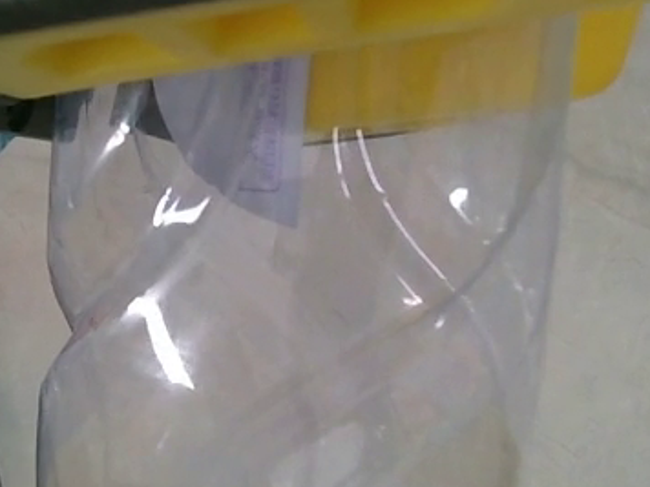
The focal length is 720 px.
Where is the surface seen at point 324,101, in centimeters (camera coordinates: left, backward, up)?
(0.0, -10.8, 2.1)

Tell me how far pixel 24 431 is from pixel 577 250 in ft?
1.071

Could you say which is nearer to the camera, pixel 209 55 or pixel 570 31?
pixel 209 55

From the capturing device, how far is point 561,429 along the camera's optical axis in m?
0.281

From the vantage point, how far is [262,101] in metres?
0.111

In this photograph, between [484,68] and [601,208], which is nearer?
[484,68]

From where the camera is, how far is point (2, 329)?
1.544 feet

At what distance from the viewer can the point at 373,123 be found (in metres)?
0.108

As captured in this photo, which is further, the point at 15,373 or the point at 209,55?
the point at 15,373

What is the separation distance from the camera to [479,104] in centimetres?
10.6

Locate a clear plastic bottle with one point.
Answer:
(282, 433)

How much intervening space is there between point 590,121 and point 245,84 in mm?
258

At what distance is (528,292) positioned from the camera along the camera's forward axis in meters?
0.301

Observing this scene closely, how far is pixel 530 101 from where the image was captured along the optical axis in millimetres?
105

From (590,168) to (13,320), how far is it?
1.203ft

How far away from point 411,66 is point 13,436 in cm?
40.4

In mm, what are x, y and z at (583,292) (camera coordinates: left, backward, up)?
(-102, -301, -20)

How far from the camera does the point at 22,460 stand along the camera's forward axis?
1.336 ft
